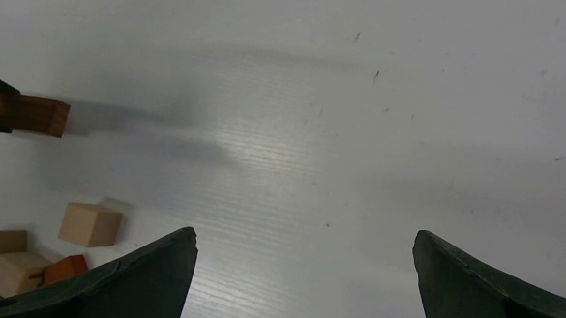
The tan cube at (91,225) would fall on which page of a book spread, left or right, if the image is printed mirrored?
Right
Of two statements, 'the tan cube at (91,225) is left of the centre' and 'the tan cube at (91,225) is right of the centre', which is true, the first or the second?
The first
